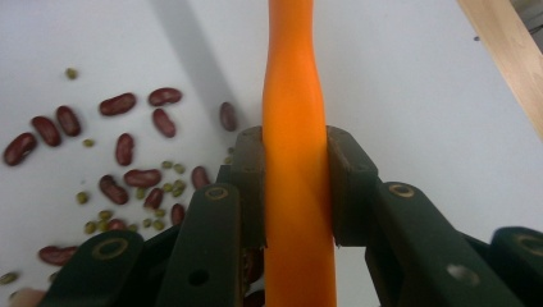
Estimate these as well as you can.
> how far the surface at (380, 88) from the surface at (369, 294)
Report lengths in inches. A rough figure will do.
Going straight from the surface at (380, 88) to the surface at (369, 294) covers 5 inches.
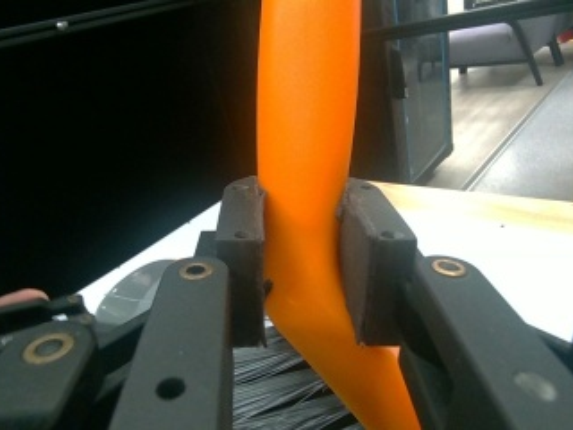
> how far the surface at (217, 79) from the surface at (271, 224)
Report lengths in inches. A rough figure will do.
Going straight from the surface at (217, 79) to the surface at (271, 224) covers 47 inches.
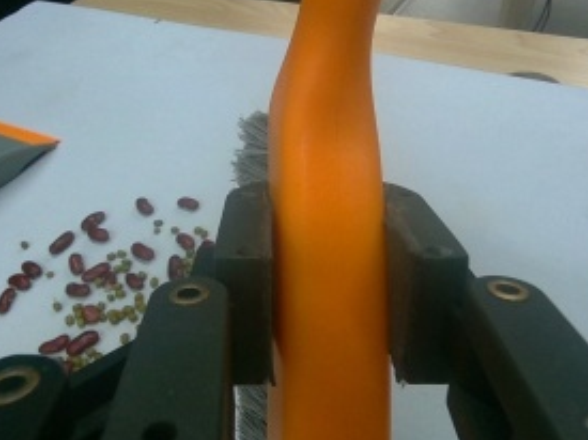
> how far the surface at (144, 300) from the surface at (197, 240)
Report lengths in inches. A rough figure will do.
Going straight from the surface at (144, 300) to the surface at (197, 240) covers 2 inches.
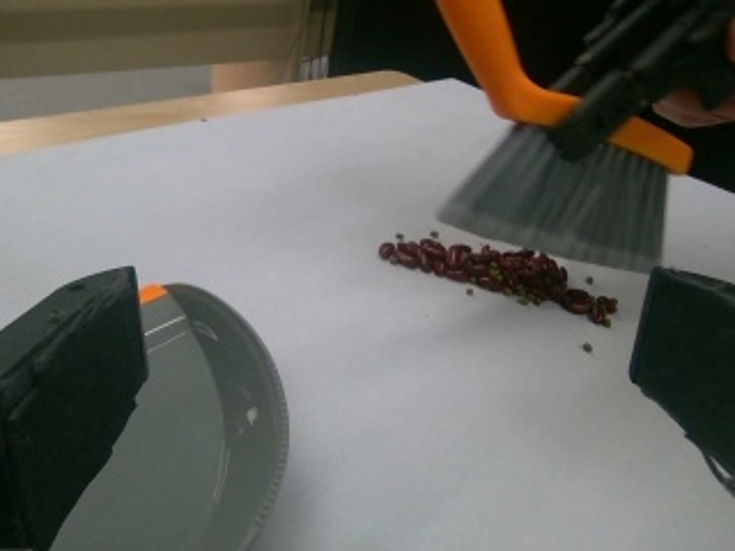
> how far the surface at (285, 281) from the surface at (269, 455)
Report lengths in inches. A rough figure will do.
Going straight from the surface at (285, 281) to the surface at (269, 455) covers 5 inches.
